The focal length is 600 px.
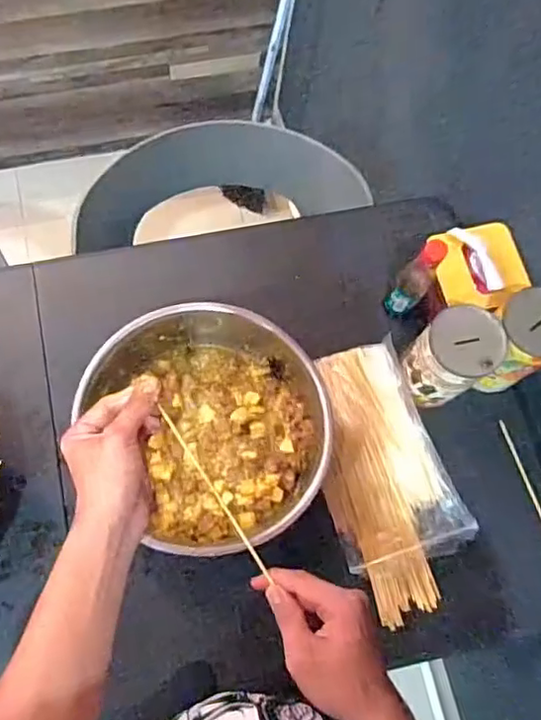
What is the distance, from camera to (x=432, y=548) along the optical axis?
719 mm

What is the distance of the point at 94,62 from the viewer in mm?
1440

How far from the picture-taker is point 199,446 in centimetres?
72.1

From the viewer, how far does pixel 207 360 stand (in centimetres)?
75.6

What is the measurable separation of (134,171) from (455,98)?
0.460 m

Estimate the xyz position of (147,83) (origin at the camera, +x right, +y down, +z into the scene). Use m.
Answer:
(-0.310, -0.688, 1.512)

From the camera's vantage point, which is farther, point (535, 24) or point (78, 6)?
point (78, 6)

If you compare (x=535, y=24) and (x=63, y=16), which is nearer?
(x=535, y=24)

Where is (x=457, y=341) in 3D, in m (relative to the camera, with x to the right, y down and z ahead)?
(0.203, -0.019, 0.686)

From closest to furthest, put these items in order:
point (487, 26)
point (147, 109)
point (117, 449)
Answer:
point (117, 449)
point (487, 26)
point (147, 109)

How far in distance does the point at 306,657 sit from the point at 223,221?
1344 mm

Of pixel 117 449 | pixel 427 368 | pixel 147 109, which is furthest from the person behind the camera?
pixel 147 109

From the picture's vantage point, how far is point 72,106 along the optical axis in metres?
1.510

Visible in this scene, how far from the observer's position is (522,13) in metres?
0.731

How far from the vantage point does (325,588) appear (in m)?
0.450

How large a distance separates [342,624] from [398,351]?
0.427 m

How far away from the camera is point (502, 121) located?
799mm

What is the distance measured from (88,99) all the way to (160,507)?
1.207 metres

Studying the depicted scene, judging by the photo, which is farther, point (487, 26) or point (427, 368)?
point (487, 26)

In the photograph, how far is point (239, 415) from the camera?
736mm

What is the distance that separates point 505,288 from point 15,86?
126.7 centimetres

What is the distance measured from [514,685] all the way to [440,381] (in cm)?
43.3

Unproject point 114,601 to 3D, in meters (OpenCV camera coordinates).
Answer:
(-0.111, 0.172, 0.412)
